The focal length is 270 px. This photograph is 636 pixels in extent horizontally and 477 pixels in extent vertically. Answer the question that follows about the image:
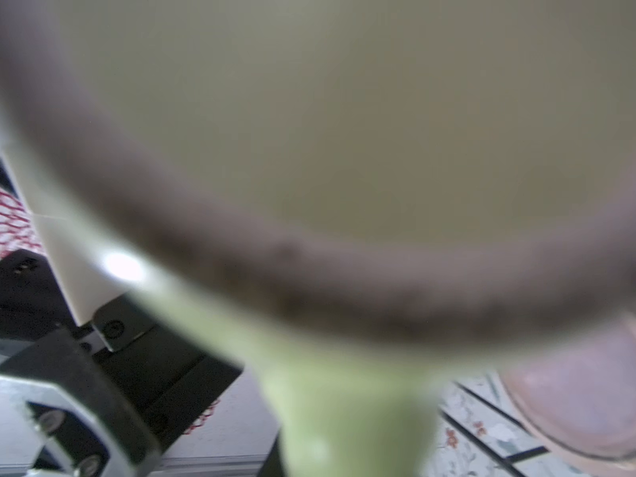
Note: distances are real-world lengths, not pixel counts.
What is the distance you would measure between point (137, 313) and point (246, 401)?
0.681 metres

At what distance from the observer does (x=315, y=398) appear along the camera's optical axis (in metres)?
0.066

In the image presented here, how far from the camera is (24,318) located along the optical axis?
0.170 metres

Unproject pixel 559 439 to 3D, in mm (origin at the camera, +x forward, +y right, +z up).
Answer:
(115, 110, -86)

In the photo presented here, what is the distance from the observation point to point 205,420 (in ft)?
2.334

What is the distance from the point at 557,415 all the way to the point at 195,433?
0.836 metres

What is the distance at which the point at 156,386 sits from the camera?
0.132m

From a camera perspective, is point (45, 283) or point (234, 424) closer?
point (45, 283)

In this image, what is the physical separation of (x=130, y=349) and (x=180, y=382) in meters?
0.027

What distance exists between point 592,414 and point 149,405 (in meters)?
0.194

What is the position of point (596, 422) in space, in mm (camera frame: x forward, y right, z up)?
(104, 117, -72)

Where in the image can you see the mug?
(371, 144)

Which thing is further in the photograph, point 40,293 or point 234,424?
point 234,424

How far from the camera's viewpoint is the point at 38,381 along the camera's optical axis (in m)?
0.086

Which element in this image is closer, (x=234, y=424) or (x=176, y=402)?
(x=176, y=402)

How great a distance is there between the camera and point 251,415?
72.3 cm

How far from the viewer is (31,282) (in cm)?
17.7

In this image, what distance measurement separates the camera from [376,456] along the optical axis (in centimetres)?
8.0
